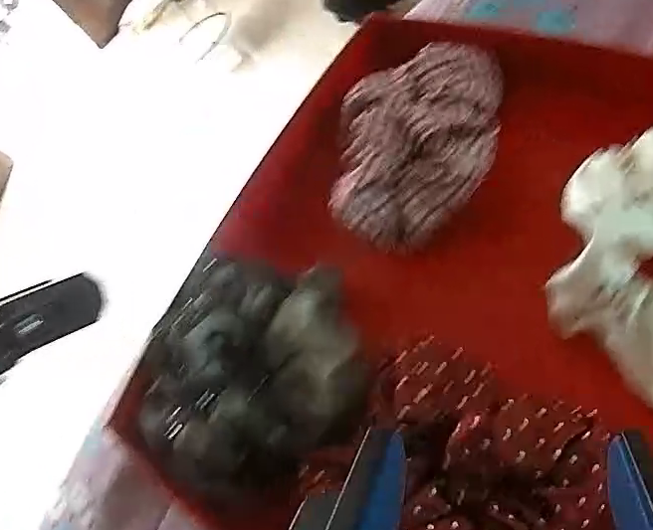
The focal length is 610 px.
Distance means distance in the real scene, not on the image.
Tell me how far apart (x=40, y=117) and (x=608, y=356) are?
3.581 metres

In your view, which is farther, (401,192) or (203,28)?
(203,28)

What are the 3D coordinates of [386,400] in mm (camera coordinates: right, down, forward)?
(20, 46, 206)

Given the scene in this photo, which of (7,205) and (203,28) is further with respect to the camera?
(7,205)

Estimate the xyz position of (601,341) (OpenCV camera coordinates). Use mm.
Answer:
(92, 26, 190)

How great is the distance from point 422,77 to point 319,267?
0.094m

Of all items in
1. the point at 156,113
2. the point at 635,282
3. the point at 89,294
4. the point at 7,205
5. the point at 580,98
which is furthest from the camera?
the point at 7,205

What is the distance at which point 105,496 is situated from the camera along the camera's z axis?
0.961ft

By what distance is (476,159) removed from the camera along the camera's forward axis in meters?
0.224

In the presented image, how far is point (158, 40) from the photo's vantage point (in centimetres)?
256.3

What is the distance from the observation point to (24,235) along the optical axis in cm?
253.2

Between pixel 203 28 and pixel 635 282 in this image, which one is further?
pixel 203 28

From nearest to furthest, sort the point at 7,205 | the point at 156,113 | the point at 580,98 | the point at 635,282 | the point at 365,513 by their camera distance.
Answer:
the point at 365,513, the point at 635,282, the point at 580,98, the point at 156,113, the point at 7,205

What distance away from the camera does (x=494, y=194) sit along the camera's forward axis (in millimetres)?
240

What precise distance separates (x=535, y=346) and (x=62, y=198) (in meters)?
2.580

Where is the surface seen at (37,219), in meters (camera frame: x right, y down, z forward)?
(-1.315, -0.204, 2.518)

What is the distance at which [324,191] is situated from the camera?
292 mm

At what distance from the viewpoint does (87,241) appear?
213.0 centimetres

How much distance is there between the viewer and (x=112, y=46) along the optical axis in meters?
3.068

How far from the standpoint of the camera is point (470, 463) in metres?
0.171

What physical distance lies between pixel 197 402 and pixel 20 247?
8.725ft

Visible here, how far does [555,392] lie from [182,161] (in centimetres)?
191.7

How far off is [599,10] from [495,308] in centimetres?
17.3
